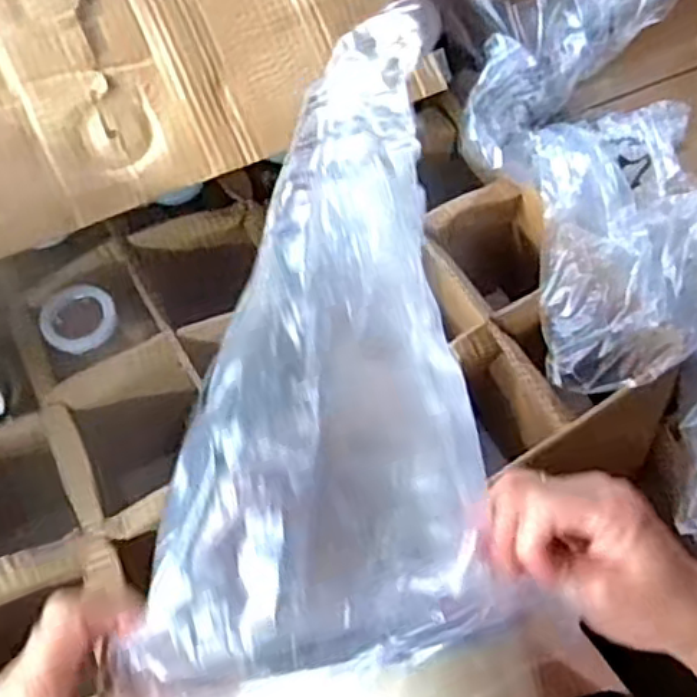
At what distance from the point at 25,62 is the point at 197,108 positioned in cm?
12.6

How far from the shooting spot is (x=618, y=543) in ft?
1.24

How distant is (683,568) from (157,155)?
0.47 m

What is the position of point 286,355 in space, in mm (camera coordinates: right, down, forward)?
(-25, 3, 356)

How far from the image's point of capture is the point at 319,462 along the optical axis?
1.098 feet

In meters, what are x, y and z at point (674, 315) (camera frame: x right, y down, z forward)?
(0.256, -0.026, 0.636)

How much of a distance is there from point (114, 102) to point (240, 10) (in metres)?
0.12

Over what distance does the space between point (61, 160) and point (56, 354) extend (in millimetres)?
148

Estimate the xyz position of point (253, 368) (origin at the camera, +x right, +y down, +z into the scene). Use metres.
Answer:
(-0.039, 0.008, 0.360)

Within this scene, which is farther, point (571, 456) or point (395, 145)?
point (571, 456)

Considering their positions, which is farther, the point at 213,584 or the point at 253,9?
the point at 253,9

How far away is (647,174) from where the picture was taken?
67.3 cm

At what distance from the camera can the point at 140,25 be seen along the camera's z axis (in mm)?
653

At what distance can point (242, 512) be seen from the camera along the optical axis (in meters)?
0.33

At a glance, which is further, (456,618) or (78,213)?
(78,213)

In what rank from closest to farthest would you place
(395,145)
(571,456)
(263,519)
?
(263,519), (395,145), (571,456)

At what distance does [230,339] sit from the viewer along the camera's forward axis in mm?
380

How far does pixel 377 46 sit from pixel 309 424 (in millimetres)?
236

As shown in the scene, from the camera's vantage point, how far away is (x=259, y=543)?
330 millimetres

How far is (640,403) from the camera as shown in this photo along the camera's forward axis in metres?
0.70

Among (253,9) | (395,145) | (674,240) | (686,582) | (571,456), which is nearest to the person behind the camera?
(686,582)

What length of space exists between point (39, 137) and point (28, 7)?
0.315 ft

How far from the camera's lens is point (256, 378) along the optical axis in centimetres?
35.7
